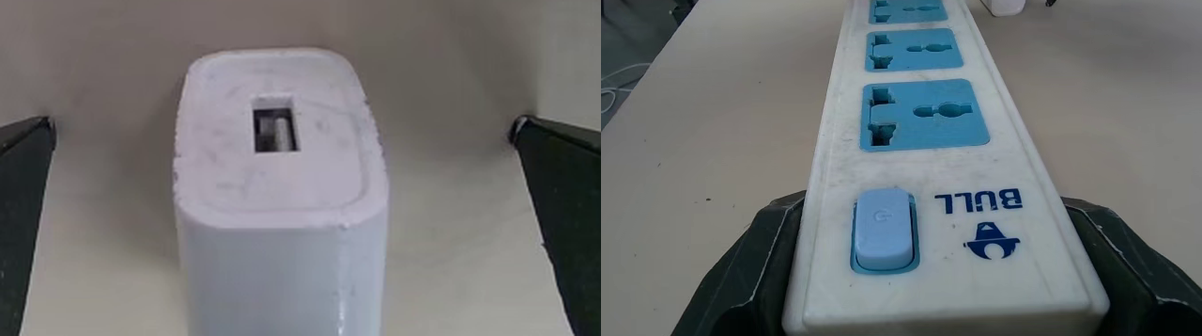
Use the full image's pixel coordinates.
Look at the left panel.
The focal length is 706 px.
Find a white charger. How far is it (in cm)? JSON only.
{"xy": [277, 317], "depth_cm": 8.0}
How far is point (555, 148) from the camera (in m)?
0.087
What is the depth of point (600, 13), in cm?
9.5
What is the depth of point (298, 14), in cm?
9.5
